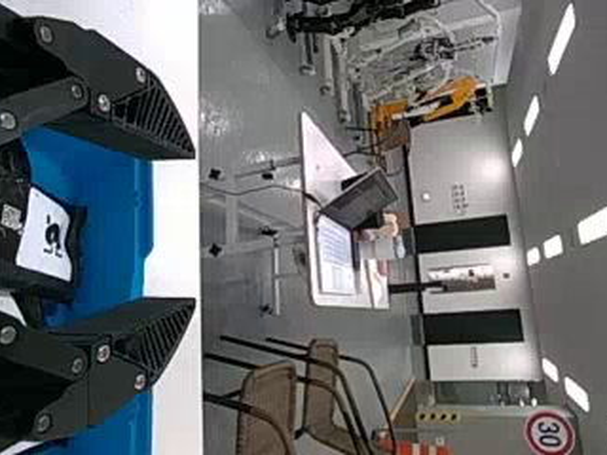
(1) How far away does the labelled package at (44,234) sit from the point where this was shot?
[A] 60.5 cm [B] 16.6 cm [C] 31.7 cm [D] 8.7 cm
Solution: [C]
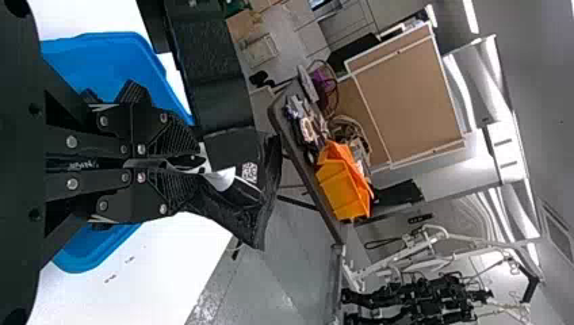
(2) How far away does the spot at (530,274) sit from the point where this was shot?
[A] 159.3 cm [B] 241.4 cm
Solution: [B]
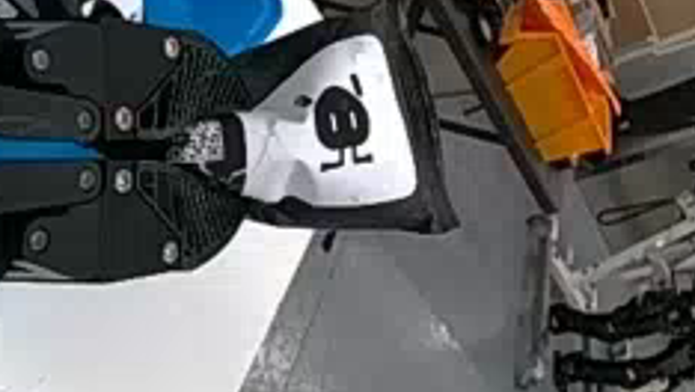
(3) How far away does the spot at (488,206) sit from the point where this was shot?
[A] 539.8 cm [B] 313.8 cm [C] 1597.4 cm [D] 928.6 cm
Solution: [B]
